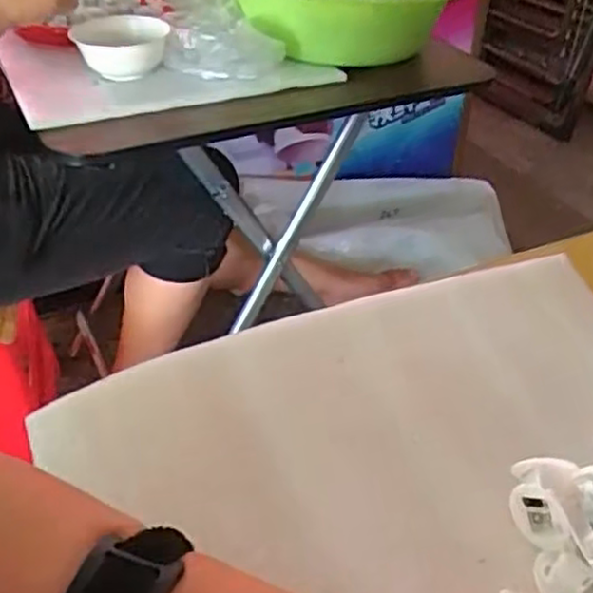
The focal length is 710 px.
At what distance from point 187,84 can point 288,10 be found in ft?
0.486

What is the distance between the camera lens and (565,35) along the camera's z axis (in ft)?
6.971

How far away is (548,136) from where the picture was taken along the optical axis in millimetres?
2150

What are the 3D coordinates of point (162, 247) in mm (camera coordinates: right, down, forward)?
(-179, -67, 967)

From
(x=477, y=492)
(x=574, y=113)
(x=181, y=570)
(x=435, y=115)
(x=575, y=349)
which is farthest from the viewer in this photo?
(x=574, y=113)

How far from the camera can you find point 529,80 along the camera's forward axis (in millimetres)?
2160

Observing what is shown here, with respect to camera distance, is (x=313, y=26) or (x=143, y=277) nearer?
(x=313, y=26)

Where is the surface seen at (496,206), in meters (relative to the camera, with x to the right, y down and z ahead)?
(0.481, -0.216, 1.683)

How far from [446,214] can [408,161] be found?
0.192 metres

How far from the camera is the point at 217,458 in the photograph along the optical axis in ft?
1.335

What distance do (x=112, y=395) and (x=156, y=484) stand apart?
5.6 cm

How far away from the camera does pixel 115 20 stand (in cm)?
87.3

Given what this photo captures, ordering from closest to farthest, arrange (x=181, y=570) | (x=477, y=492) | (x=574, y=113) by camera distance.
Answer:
(x=181, y=570) < (x=477, y=492) < (x=574, y=113)

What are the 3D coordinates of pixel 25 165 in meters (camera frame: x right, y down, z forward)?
(-0.325, -0.158, 0.865)

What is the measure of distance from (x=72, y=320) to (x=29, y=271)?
0.603 meters

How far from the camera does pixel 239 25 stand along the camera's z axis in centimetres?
80.1

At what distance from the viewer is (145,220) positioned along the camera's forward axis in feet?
3.007

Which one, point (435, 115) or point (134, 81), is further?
point (435, 115)

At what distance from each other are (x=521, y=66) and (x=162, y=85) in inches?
65.11

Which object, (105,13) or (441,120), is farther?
(441,120)

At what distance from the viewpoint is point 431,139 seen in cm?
171.9

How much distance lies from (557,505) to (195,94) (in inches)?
26.57

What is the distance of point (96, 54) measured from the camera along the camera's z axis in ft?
2.691
